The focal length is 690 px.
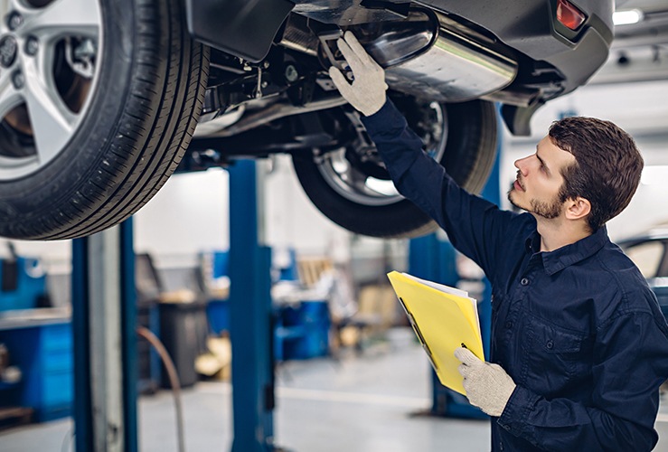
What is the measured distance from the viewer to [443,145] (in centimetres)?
208

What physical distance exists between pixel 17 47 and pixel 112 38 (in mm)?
268

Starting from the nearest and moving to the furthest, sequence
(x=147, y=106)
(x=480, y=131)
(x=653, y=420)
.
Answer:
(x=147, y=106) → (x=653, y=420) → (x=480, y=131)

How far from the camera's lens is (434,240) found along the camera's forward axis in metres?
5.56

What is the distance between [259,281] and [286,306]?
4.25 m

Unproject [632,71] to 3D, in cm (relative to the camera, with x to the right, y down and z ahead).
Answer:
(239, -123, 554)

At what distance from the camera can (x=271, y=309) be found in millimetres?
3684

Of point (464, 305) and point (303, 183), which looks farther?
point (303, 183)

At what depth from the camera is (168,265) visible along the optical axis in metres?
7.74

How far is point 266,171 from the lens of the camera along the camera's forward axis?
374cm

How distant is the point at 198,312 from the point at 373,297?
13.6 ft

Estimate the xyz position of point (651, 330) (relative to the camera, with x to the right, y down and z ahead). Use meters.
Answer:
(0.61, 0.20, 1.33)

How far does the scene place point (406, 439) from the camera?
4637 mm

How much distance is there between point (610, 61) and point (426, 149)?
4159 millimetres

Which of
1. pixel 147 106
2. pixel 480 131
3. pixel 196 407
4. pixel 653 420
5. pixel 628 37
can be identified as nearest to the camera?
pixel 147 106

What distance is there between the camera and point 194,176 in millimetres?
8711

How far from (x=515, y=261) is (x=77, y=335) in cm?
216

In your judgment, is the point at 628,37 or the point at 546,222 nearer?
the point at 546,222

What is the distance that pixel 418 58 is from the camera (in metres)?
1.38

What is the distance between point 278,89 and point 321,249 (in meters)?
9.49

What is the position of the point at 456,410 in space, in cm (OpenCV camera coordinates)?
(91, 138, 518)

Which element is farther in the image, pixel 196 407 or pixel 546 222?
pixel 196 407

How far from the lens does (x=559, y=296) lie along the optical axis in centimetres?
142
